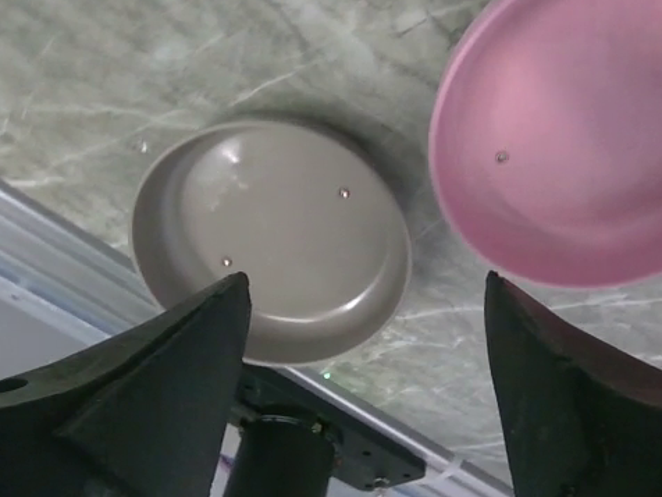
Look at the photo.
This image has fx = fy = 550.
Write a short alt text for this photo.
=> A grey dish and a pink dish on a grey marbled surface, seen between two dark gripper fingers.
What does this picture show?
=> It shows a gripper's view of a shallow grey dish and a partly visible pink one, both with tiny shiny bits in them, on a grey surface with pale veins and a metal rail at the lower left.
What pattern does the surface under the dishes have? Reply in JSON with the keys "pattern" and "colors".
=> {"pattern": "marbled with veins", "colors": ["grey", "white"]}
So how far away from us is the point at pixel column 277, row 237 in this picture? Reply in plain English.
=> The point at pixel column 277, row 237 lies at roughly 25.1 cm from the camera.
